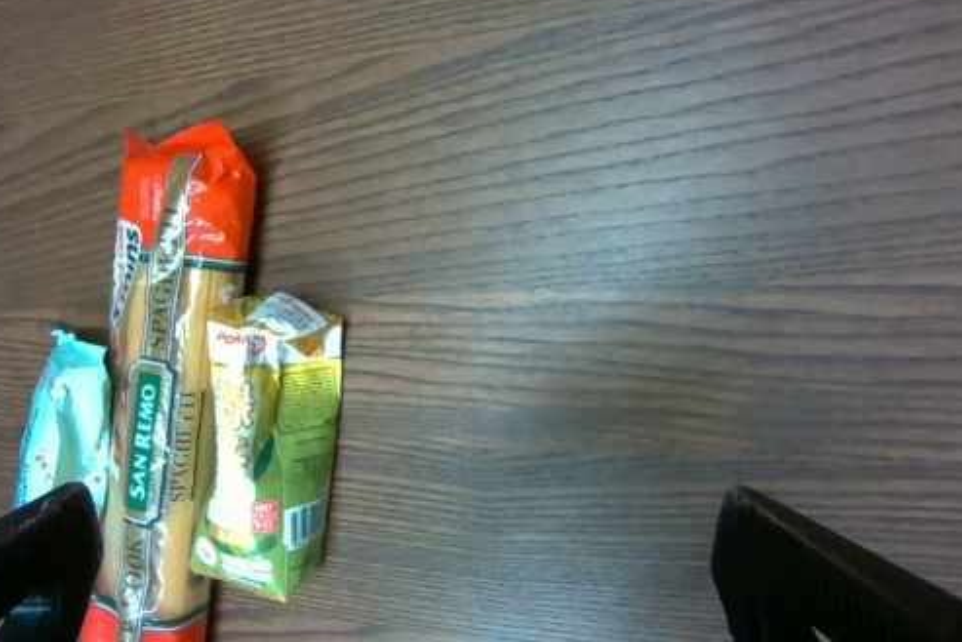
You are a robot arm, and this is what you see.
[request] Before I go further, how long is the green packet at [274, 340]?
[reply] Approximately 13.7 cm.
